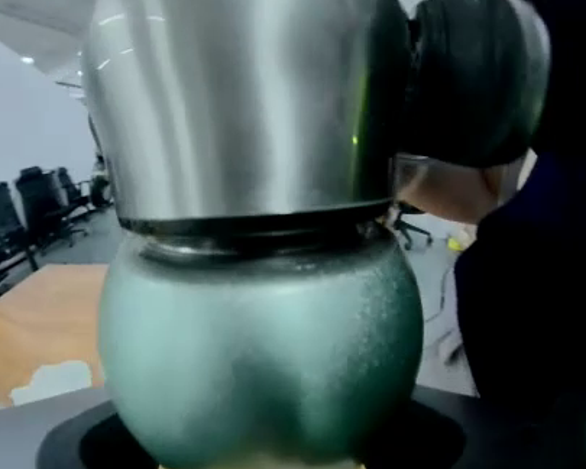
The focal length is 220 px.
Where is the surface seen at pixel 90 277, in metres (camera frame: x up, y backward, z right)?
(-0.103, -0.459, -0.578)

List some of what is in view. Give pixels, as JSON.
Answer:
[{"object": "steel lid", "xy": [242, 61]}]

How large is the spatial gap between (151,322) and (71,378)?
347 millimetres

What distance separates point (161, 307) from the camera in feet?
0.150

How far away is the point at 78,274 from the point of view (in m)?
0.471

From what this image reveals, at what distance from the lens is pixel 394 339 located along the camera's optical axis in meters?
0.057

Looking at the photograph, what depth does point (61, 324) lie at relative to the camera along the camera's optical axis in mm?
275

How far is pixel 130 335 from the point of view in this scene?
4.4cm

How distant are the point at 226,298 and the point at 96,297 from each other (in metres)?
0.570

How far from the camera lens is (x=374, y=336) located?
5.4 cm

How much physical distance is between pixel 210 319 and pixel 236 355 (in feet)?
0.035

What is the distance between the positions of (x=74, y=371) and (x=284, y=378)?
0.380 meters

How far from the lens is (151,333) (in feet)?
0.144

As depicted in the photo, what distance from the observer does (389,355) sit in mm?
55

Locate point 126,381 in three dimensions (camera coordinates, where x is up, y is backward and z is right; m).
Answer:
(-0.041, -0.042, -0.046)
